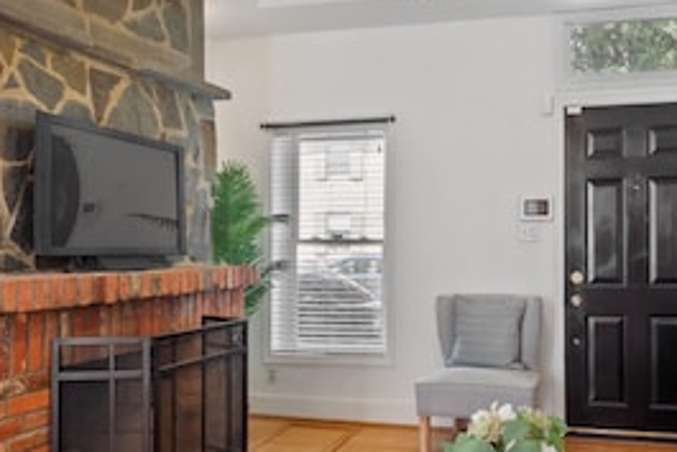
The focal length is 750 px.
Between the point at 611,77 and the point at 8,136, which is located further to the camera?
the point at 611,77

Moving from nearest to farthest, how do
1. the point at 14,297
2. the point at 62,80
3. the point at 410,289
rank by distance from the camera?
the point at 14,297, the point at 62,80, the point at 410,289

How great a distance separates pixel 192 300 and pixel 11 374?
1.15 meters

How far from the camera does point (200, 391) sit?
3.31m

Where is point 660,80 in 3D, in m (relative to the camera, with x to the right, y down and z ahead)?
(1.95, -0.88, 4.34)

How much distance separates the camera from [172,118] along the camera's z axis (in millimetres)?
4007

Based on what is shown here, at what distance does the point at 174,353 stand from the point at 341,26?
2.73m

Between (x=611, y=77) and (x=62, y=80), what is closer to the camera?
(x=62, y=80)

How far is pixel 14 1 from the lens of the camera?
300 cm

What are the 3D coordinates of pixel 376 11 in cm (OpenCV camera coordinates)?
(26, -132, 466)

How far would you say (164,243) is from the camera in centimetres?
370

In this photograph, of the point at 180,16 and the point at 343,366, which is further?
the point at 343,366

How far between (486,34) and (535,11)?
1.14 ft

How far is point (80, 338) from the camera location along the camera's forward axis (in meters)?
2.99

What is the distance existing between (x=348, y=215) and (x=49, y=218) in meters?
2.35

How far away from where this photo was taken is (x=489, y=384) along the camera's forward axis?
12.9 ft

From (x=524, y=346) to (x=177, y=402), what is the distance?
2185 mm

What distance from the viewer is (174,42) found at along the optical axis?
4.11m

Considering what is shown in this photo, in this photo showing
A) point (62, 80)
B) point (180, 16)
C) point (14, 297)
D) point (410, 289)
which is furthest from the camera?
point (410, 289)

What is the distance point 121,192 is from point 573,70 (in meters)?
2.78

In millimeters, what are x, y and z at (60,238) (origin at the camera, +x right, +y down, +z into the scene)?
(-1061, 54, 3059)

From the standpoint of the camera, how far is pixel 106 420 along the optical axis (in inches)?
122

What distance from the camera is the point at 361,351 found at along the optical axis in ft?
16.4
